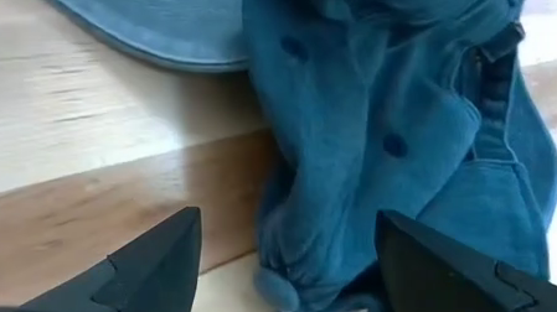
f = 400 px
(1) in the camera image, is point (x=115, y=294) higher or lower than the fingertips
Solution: lower
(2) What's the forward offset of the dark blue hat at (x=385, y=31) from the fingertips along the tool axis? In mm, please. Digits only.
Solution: 50
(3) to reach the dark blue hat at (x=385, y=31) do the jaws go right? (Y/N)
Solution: Y
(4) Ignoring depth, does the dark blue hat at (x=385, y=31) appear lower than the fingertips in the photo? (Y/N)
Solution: N
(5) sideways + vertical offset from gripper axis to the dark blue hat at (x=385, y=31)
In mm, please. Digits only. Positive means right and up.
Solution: 33, 50
